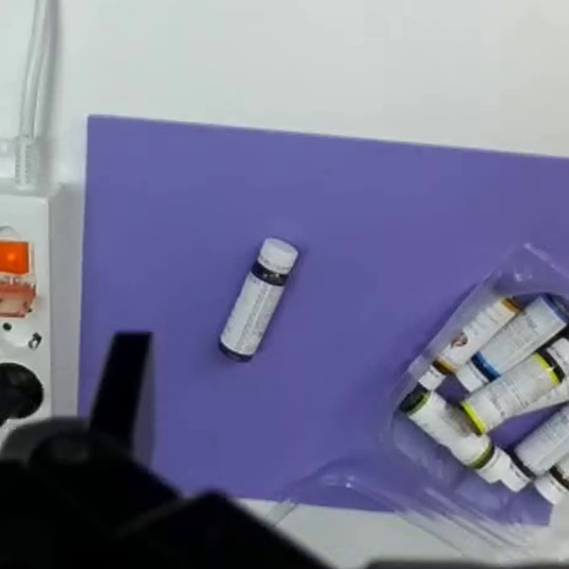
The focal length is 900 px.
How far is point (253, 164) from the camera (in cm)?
53.9
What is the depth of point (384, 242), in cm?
55.2
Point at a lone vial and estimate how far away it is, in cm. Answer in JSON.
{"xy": [257, 301], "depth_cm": 54.4}
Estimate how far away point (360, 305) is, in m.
0.566
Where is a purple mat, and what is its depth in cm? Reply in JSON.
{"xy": [348, 190], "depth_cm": 54.2}
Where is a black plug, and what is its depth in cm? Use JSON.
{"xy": [14, 392], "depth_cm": 53.8}
